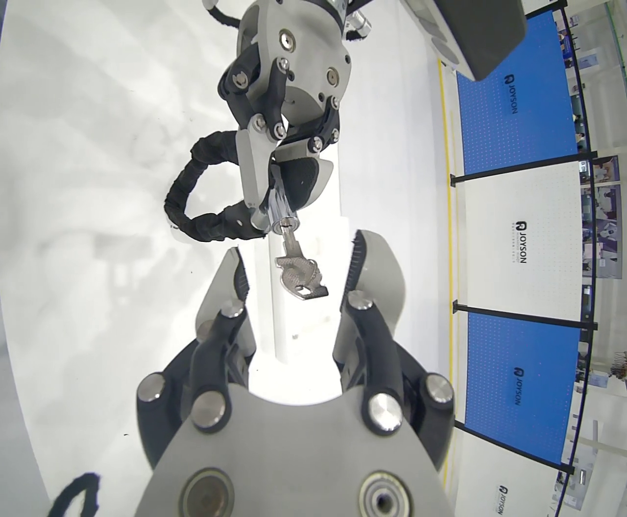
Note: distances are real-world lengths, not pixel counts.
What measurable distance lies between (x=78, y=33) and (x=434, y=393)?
0.545 meters

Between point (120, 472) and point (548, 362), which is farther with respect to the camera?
point (548, 362)

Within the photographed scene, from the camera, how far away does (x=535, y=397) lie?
224.9 centimetres

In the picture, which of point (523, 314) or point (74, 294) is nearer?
point (74, 294)

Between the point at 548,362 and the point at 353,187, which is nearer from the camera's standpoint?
the point at 353,187

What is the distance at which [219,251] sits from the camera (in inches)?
16.77

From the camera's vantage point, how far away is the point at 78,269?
30.3 cm

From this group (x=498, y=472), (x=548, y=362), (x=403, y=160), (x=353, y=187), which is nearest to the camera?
(x=353, y=187)

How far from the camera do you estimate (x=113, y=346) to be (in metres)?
0.328

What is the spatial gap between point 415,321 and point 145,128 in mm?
2340

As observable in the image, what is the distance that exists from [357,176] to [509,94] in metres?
2.243

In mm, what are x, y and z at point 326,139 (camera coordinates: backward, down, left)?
(-169, -80, -15)

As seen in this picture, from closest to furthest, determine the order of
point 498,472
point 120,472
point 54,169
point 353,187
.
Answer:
point 54,169
point 120,472
point 353,187
point 498,472

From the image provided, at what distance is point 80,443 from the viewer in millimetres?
295

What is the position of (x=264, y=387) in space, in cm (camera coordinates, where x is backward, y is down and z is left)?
(-48.6, 29.5, 8.9)

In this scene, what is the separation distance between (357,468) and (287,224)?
12.7 cm

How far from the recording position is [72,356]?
0.297 meters

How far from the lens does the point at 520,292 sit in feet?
7.898

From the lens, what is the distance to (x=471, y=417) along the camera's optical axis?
8.848ft

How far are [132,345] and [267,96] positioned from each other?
0.397 m

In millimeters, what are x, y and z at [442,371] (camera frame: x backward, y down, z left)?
(-2589, 1421, -1579)

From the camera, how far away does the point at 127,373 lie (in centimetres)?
33.8

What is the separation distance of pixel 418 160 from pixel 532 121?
4.473ft
